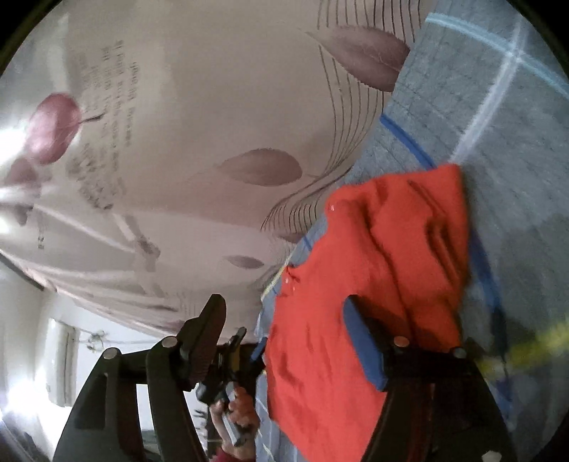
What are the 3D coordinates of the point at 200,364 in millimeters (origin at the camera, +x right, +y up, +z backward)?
(-34, -50, -75)

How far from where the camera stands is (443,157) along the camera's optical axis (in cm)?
10.0

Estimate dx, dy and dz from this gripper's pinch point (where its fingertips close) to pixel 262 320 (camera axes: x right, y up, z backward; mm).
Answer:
(-70, -218, -546)

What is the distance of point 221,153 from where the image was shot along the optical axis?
0.642ft

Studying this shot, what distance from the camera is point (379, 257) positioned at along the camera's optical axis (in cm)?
12.2

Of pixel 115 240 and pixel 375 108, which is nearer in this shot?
pixel 375 108

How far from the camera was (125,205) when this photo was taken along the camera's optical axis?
23.4cm

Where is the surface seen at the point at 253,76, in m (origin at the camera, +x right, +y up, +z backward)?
(-0.025, 0.130, -0.137)

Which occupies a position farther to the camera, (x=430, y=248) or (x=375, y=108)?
(x=375, y=108)

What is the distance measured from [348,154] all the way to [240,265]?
0.346 metres

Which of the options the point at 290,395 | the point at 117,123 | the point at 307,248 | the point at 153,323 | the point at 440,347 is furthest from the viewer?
the point at 153,323

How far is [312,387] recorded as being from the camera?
0.635ft

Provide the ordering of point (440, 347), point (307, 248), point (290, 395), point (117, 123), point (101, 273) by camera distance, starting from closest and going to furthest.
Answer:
1. point (440, 347)
2. point (117, 123)
3. point (290, 395)
4. point (307, 248)
5. point (101, 273)

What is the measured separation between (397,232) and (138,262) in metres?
0.536

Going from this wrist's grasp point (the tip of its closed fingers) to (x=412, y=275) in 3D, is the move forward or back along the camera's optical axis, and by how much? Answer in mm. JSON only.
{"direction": "back", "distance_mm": 34}

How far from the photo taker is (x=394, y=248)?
0.112m

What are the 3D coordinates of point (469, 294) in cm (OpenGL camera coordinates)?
(9.3, -2.7, -7.9)

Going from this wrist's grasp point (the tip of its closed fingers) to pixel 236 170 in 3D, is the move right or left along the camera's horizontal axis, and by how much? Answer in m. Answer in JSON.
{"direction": "left", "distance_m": 0.051}

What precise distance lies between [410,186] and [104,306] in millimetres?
1185

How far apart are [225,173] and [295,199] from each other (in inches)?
3.71

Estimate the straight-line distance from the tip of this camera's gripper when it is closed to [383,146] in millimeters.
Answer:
142

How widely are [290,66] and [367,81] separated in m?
0.067

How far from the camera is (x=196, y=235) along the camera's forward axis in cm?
35.2

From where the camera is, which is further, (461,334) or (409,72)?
(409,72)

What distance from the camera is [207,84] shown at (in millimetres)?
137

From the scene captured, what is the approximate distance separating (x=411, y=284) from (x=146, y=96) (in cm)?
24.1

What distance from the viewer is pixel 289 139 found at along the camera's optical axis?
191 millimetres
